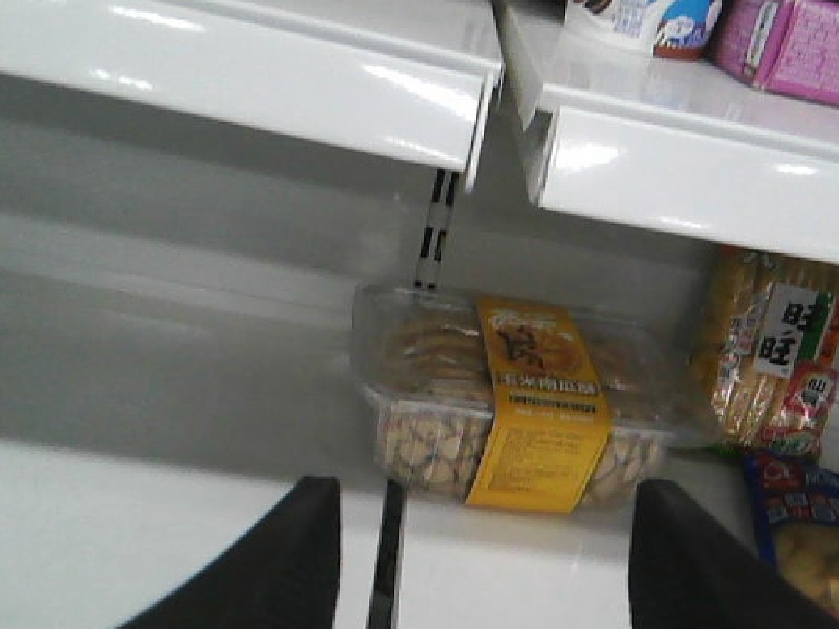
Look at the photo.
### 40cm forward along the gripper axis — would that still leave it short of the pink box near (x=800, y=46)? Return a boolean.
false

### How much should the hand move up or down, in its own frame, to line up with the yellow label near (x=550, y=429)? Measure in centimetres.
Go 14.4cm down.

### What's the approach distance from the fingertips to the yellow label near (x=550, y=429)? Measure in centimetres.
31.0cm forward.

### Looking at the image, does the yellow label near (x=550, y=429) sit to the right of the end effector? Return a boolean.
true

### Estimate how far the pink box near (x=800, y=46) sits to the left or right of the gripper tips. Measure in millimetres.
Just about 121mm to the right.

